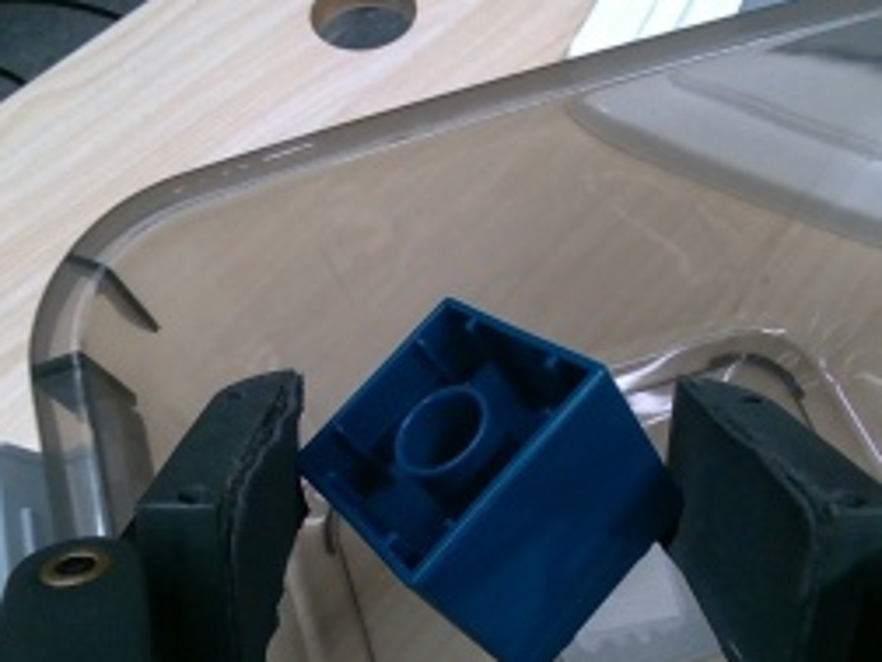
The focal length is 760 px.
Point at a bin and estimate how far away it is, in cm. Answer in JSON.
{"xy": [92, 292], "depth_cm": 14.7}
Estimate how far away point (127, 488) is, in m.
0.14
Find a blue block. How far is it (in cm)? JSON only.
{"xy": [484, 478], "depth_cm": 9.4}
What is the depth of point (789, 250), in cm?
29.1
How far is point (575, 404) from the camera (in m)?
0.09
